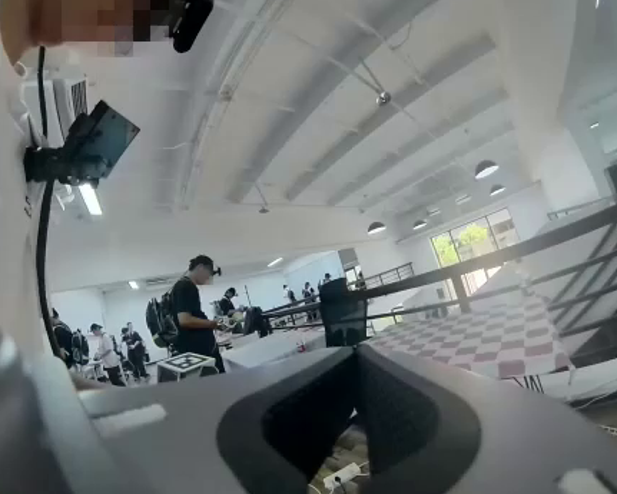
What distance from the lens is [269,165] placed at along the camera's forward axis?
14.051 feet

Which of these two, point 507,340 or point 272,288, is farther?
point 272,288

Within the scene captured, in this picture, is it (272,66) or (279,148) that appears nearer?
(272,66)

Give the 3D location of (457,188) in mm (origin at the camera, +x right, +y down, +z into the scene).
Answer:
(4188, -1727, 5125)

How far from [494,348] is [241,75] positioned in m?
3.108

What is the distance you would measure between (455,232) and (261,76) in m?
5.600

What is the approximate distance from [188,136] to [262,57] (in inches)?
56.49

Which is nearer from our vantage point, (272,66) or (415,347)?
(415,347)

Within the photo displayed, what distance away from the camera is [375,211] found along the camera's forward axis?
6369 millimetres

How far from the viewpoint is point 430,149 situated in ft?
14.814

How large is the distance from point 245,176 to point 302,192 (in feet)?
5.238

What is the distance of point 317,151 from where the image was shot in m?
4.411

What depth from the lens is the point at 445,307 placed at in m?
1.308

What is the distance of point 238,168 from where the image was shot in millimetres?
4243

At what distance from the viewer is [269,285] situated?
18.807 ft

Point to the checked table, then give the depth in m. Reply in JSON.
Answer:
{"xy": [474, 337], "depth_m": 0.713}

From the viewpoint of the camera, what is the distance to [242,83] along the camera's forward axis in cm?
250.4

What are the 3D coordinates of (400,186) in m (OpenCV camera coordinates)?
(2.618, -1.783, 5.784)
